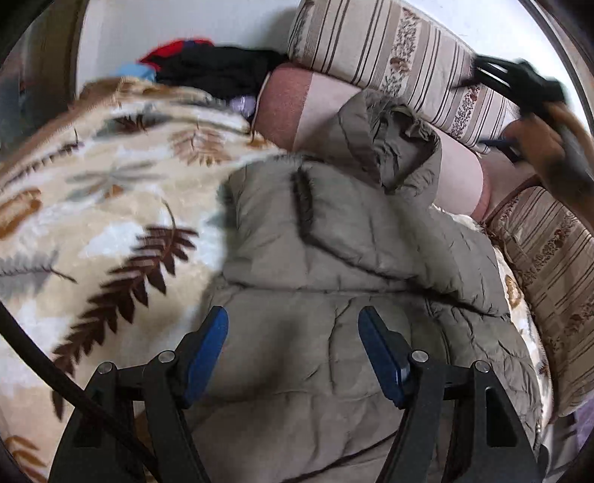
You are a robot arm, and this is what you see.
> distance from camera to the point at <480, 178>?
573 mm from the camera.
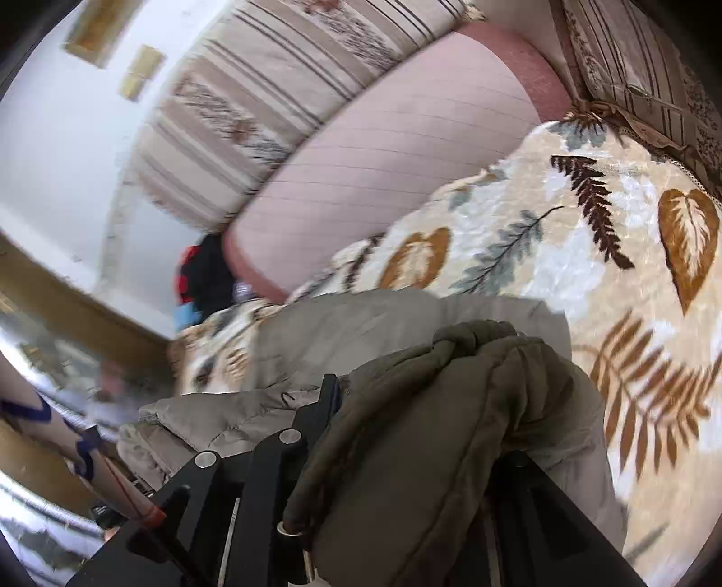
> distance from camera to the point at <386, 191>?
431 mm from the camera.
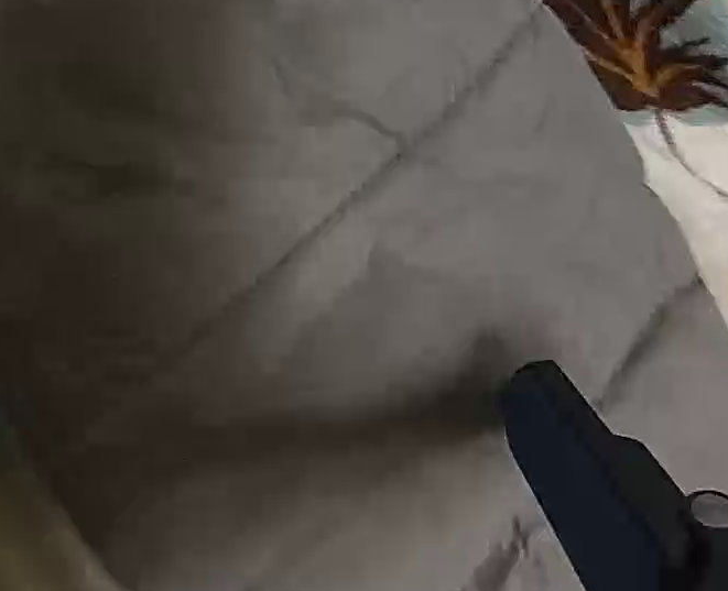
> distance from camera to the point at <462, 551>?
120 mm from the camera.
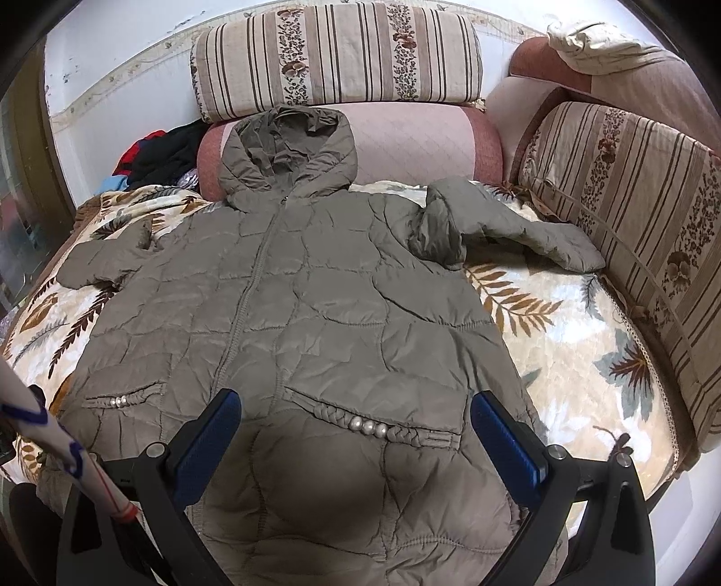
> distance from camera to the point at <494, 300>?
324 mm from the camera.
